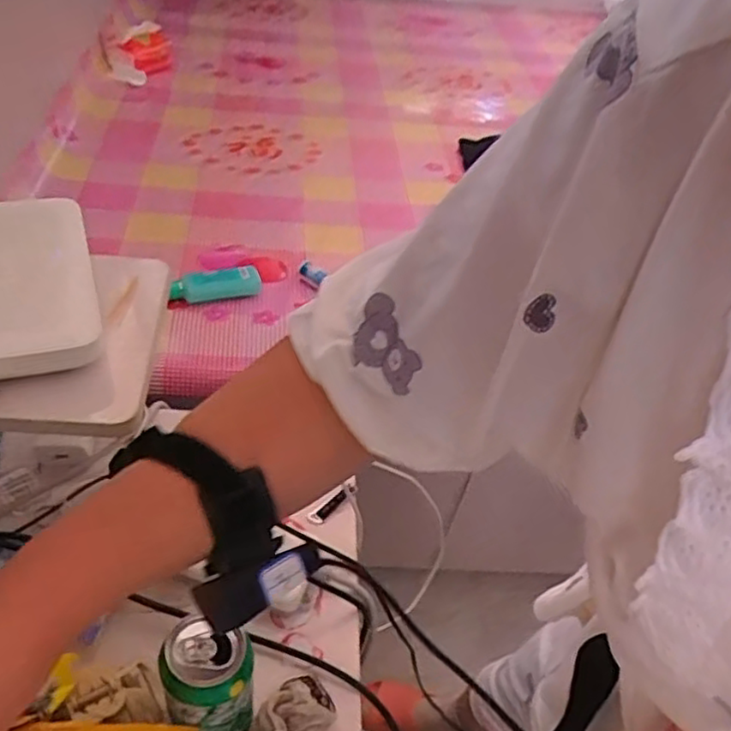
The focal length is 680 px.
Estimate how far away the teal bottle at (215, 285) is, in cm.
106.4
